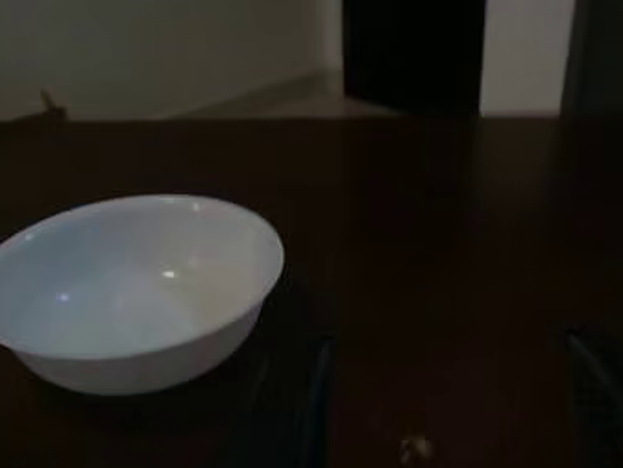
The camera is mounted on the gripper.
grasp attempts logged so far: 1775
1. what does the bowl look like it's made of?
It looks like glazed ceramic or a similar glassy material.
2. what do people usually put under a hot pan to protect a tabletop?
A trivet
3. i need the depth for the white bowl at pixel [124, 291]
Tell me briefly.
It's about 40.8 centimetres away.
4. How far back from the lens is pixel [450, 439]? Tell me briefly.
It's 30.0 centimetres away.
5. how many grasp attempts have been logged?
1775 attempts
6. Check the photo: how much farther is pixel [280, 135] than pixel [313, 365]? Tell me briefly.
Estimated 54.8 centimetres.
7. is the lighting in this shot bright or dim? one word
Dim
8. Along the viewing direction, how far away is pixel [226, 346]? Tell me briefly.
Maybe 33.6 centimetres.
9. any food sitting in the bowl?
No, it's empty.
